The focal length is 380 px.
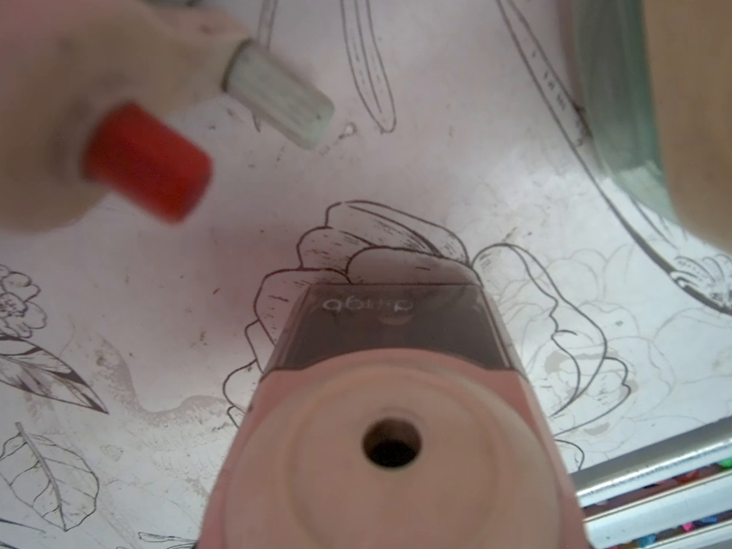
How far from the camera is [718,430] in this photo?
0.13m

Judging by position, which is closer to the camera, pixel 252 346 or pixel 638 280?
pixel 638 280

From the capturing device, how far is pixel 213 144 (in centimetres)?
10.0

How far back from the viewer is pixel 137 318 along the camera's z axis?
126 millimetres

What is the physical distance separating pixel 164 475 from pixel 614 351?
17.5 cm

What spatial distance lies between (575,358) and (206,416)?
0.13 meters

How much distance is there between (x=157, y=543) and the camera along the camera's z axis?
17.9cm

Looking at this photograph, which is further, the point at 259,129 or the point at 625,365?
the point at 625,365

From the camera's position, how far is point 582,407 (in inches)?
5.03

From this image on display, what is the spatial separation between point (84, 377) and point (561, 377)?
0.539ft

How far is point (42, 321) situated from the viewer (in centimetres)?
13.0

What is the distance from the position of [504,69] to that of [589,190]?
3.8cm

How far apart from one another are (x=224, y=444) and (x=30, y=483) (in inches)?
3.50

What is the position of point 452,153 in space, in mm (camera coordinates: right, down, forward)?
(23, -29, 96)

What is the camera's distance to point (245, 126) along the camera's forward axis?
3.86 inches

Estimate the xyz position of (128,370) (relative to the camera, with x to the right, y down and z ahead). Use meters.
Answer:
(-0.080, 0.031, 0.136)

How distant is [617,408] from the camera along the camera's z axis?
127 mm

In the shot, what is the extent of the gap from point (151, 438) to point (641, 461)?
0.617 feet

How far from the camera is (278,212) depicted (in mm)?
107

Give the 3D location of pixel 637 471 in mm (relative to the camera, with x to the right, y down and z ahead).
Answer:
(106, 72, 138)
